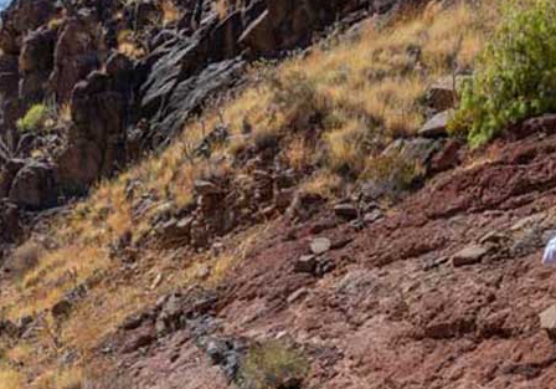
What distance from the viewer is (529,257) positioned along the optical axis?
5987mm

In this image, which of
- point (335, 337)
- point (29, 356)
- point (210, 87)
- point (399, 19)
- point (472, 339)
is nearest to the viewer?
point (472, 339)

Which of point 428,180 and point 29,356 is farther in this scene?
point 29,356

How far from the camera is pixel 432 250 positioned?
279 inches

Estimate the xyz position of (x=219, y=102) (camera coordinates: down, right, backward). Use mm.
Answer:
(-2451, -1573, -16287)

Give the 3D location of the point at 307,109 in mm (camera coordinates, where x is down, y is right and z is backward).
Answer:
(-1588, 545, -11550)

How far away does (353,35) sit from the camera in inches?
603

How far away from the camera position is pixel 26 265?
16.4m

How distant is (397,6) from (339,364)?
1101 centimetres

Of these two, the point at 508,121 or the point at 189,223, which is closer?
the point at 508,121

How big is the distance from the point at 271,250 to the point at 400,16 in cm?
813

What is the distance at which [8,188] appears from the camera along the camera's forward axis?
2037cm

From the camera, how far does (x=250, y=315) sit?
8171 mm

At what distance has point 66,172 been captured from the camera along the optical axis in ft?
63.7

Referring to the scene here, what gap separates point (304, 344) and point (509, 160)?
10.6 ft

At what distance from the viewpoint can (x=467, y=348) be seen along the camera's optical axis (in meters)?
5.70

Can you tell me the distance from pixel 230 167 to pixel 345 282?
194 inches

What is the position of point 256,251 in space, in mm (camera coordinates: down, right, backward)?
(872, -336, -9464)

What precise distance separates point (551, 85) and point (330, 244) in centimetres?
348

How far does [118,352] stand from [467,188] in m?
5.60

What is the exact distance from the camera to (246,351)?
727 centimetres

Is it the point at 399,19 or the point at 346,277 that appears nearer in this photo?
the point at 346,277

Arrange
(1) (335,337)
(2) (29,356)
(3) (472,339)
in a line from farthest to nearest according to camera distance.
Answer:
(2) (29,356), (1) (335,337), (3) (472,339)
